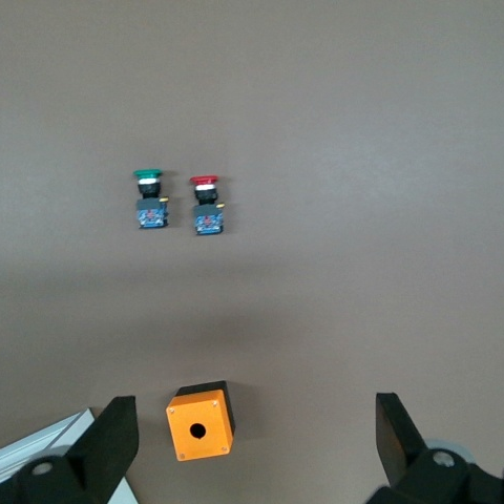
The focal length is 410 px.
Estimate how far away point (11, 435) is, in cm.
62.1
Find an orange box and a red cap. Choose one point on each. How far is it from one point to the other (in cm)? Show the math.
Orange box: pixel (201, 419), depth ≈ 54.1 cm
Red cap: pixel (203, 179), depth ≈ 53.4 cm
Offset across the image ≈ 32.0 cm
Depth offset = 54.1 - 53.4 = 0.7 cm
Straight-line distance = √(offset across the image² + depth offset²) = √(32.0² + 0.7²) = 32.0 cm
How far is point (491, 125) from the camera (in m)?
0.545
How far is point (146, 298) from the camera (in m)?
0.590
